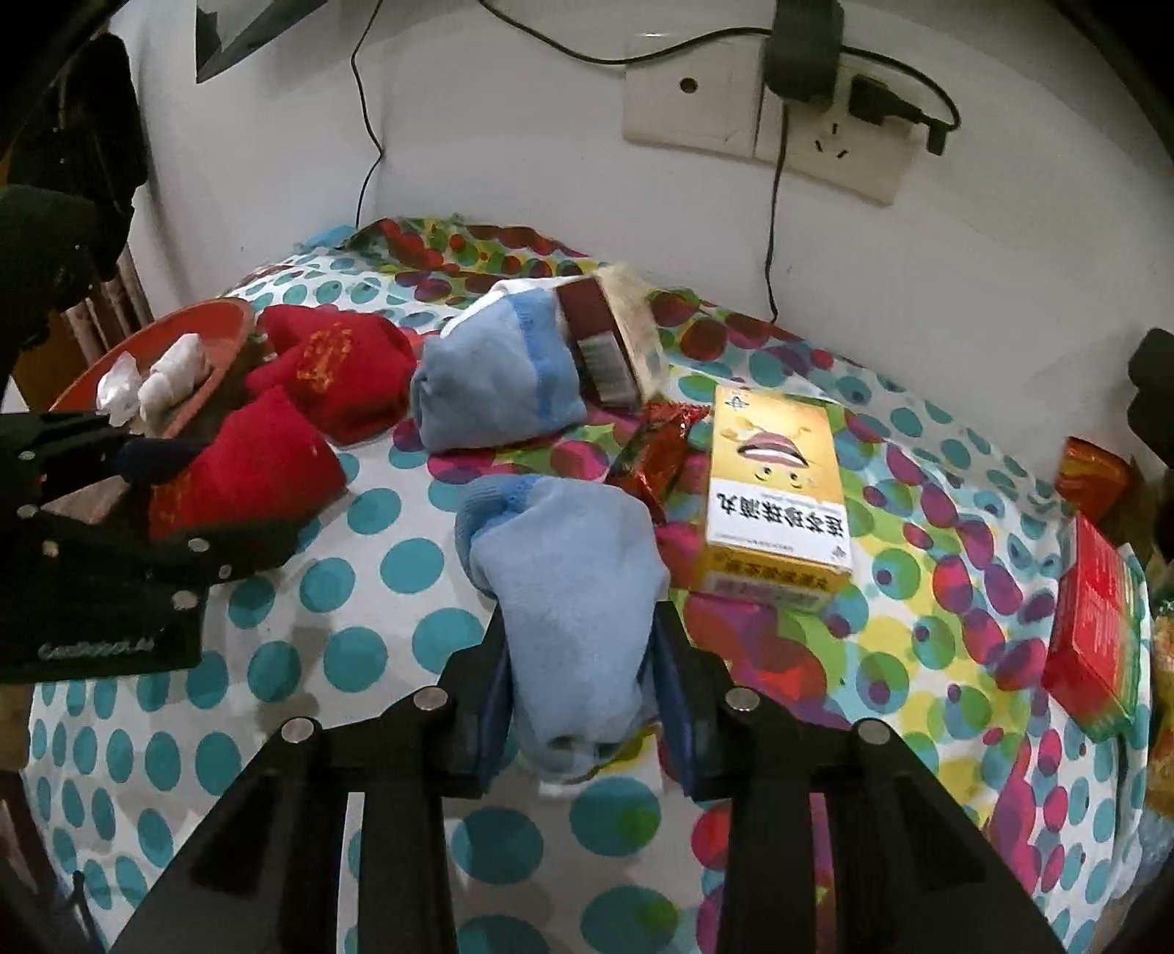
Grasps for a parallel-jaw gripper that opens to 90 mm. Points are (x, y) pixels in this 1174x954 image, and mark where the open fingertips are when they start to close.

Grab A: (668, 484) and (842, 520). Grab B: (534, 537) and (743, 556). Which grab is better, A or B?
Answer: A

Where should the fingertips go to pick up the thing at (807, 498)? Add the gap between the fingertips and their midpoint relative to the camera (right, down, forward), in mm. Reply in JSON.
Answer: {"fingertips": [[657, 487], [852, 531]], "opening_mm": 82, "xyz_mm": [66, 4, 163]}

